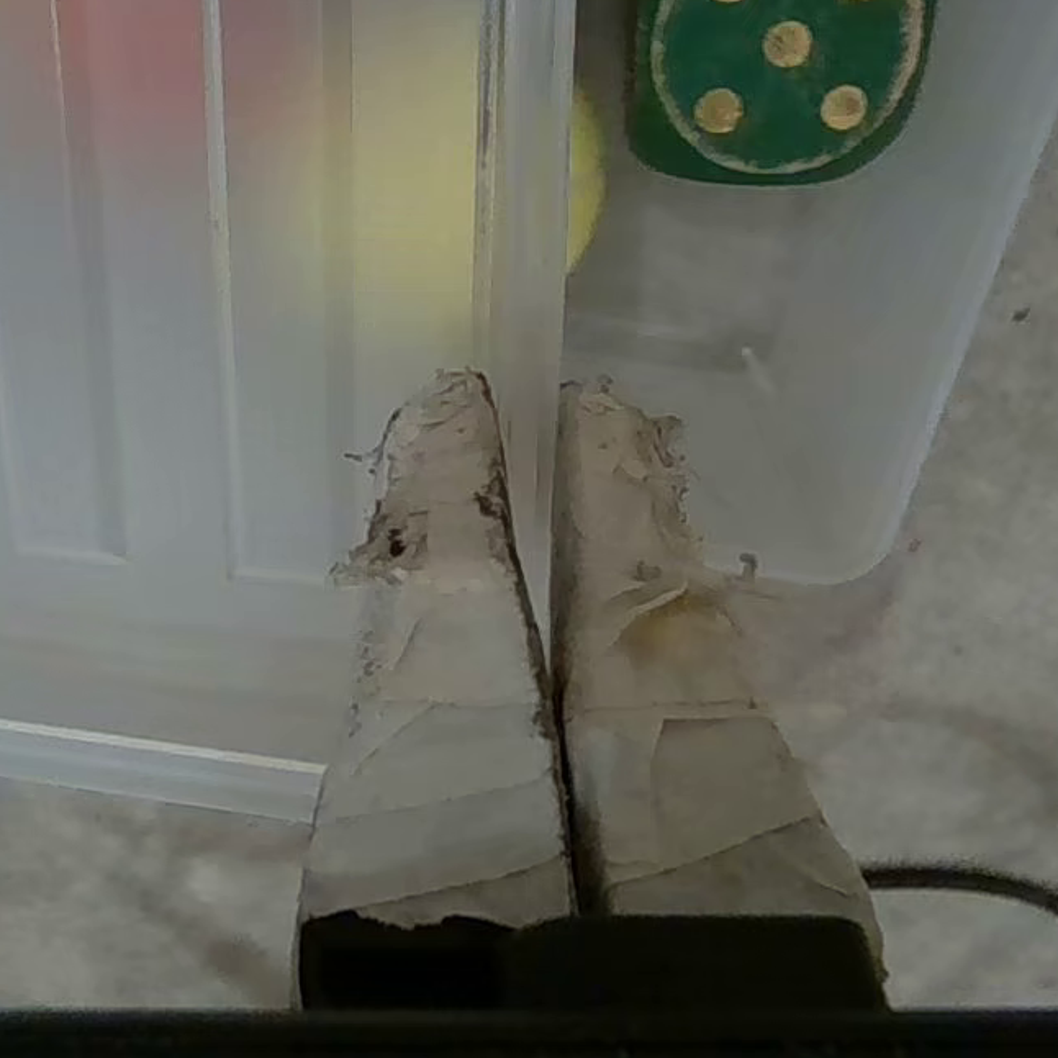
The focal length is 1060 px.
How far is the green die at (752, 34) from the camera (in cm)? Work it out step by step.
Physical span ≈ 5.2 cm
Edge pixels: (636, 34), (927, 34)
Span in pixels = 927 - 636 = 291 px
Distance = focal length · physical span / span in pixels = 1060 · 5.2 / 291 = 18.9 cm
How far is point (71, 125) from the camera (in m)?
0.206
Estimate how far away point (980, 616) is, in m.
0.296
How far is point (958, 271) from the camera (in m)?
0.251
